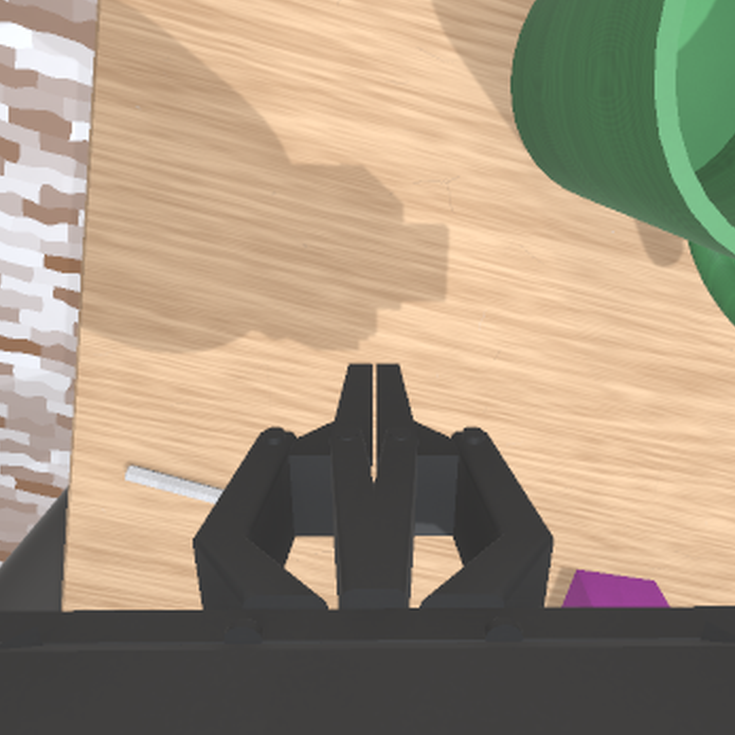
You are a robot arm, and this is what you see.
Query: Depth estimate for the spot at pixel x=553, y=7, please. Give it in millimetres.
Result: 124
Query: What's the camera's distance to the spot at pixel x=409, y=270, in millimetres?
Result: 184
Query: Checking: how far is the spot at pixel x=647, y=18 from my camera right now, in millimetres?
Result: 77
Query: depth of the spot at pixel x=145, y=572
Give it in millimetres.
Result: 241
Query: does the spot at pixel x=28, y=130 sit closer to the lens than the spot at pixel x=337, y=246 does
Answer yes or no.
Result: no
Query: Checking: how far is the spot at pixel x=257, y=117 from my camera right now, in millimetres?
Result: 164
Query: Any idea how far the spot at pixel x=553, y=7 is from the spot at pixel x=28, y=130, in millimetres?
Result: 925
